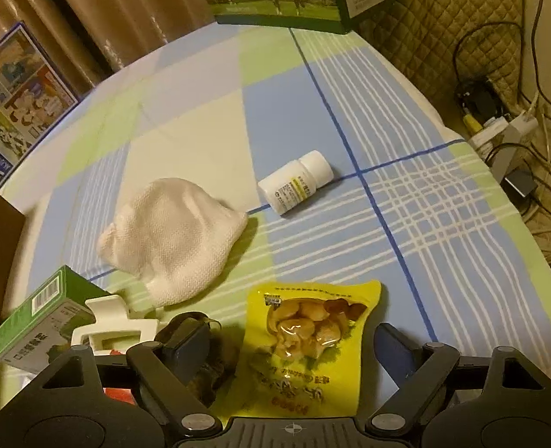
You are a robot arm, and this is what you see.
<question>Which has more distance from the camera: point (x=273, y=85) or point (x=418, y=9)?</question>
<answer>point (x=418, y=9)</answer>
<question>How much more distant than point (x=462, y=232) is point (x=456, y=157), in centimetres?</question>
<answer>3.0 centimetres</answer>
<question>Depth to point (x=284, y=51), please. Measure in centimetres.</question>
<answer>35.3 centimetres</answer>
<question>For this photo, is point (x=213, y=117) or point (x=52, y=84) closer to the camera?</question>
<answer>point (x=213, y=117)</answer>
